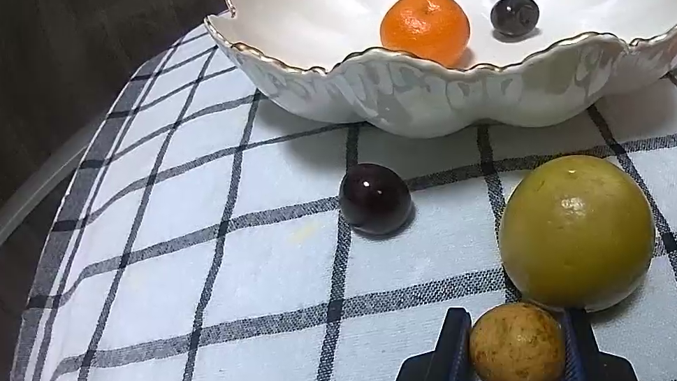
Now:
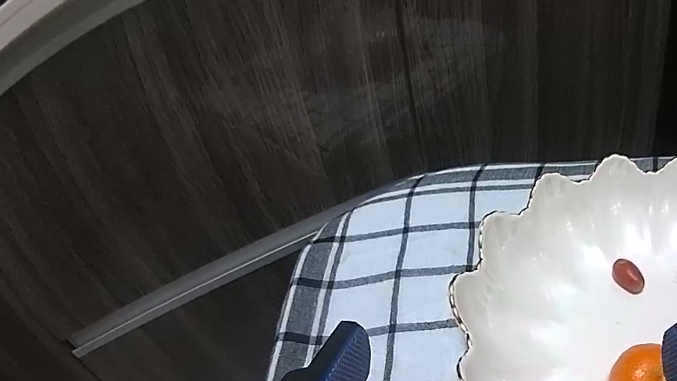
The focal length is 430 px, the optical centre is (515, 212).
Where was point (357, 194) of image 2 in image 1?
hidden
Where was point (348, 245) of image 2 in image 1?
[182, 47]
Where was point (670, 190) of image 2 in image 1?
out of view
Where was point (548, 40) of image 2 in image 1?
out of view
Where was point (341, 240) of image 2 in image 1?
[176, 47]
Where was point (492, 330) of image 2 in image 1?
[267, 23]
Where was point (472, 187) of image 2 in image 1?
out of view
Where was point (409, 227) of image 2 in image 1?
hidden
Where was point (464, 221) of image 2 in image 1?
hidden
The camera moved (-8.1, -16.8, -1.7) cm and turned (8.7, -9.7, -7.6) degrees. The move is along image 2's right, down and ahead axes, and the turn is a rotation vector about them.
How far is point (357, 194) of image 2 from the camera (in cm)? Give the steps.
Same point in image 1: hidden, so can't triangulate
Estimated depth ≈ 50.1 cm
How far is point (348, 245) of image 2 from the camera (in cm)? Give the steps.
Same point in image 1: (182, 47)
Lens distortion: too large to triangulate
Estimated depth ≈ 37.2 cm
